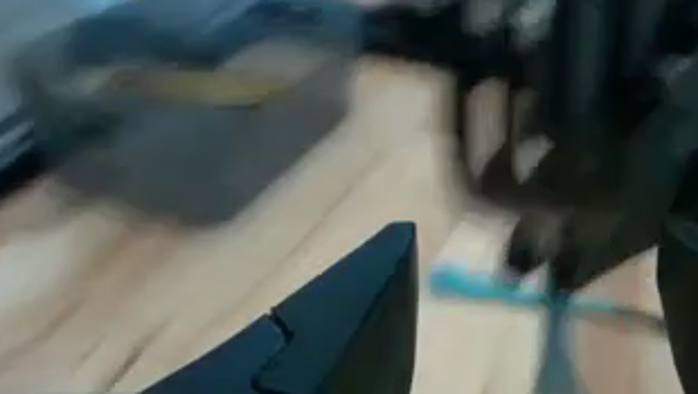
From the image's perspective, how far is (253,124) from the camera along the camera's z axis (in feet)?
1.384

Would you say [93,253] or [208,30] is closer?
[93,253]

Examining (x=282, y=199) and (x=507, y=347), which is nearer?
(x=507, y=347)

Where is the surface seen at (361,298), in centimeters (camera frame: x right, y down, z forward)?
(0.2, 1.1, 8.1)

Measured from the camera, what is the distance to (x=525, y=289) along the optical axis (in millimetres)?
376

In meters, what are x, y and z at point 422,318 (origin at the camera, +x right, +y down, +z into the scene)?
(0.037, 0.059, 0.363)

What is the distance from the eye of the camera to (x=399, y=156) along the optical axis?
1.598ft

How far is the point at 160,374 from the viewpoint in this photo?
0.342m

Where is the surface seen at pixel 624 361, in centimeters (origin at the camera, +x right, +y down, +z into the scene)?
(12.9, 7.7, 33.3)

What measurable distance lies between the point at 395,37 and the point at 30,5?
2.714 meters

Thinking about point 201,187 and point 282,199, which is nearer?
point 201,187

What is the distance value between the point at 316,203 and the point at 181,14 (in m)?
0.209

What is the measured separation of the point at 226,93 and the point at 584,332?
27.2 centimetres

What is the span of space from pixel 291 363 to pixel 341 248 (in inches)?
13.50

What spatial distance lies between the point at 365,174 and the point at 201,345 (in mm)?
160

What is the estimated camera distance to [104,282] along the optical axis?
39.2 centimetres

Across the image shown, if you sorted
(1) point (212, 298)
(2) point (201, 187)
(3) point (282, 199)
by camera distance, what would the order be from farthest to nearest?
(3) point (282, 199) > (2) point (201, 187) > (1) point (212, 298)

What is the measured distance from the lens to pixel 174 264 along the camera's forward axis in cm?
40.2

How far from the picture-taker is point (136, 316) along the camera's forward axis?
1.219ft

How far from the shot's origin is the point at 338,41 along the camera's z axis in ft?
1.691

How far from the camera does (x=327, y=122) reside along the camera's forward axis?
50.5 cm

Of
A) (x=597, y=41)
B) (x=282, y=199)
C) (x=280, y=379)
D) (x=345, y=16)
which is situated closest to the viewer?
(x=280, y=379)

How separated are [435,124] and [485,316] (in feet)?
0.636
